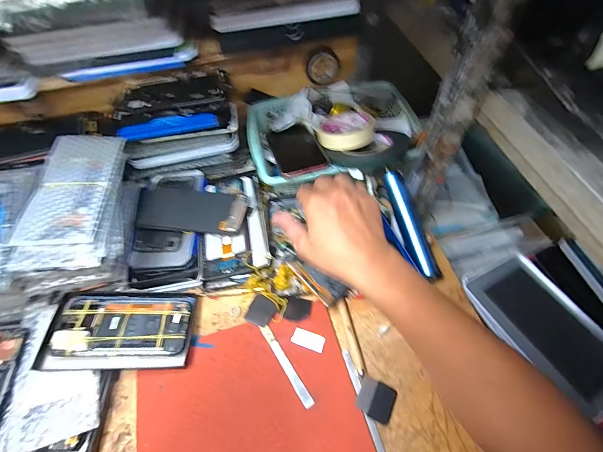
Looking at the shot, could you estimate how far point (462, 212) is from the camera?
22.31 inches

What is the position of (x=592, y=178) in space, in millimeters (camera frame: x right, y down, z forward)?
(214, -35, 227)

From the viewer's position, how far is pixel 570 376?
13.31 inches

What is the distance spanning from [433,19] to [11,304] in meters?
0.64

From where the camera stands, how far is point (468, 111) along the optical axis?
0.31m

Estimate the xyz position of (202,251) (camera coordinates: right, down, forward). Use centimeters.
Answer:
(-14.3, 3.7, 44.6)

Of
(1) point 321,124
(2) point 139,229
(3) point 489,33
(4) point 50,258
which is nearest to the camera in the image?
(3) point 489,33

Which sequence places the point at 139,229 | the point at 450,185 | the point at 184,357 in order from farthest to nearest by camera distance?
the point at 450,185 → the point at 139,229 → the point at 184,357

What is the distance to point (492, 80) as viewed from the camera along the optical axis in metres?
0.29

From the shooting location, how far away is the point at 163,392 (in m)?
0.37

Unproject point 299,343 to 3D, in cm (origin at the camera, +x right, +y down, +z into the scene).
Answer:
(-0.3, 14.9, 39.0)

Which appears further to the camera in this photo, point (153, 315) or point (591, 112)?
point (153, 315)

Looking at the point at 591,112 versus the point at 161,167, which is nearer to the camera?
the point at 591,112

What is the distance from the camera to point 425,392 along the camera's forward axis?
1.167 feet

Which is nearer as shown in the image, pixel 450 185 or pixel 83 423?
pixel 83 423

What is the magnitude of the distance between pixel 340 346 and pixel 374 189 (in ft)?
0.80

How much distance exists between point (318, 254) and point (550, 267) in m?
0.33

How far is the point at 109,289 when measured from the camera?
423mm

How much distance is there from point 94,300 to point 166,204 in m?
0.16

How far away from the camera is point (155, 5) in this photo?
0.33 metres

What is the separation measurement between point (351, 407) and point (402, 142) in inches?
14.27

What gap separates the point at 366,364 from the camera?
0.38 m

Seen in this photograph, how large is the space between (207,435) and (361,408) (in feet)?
0.56
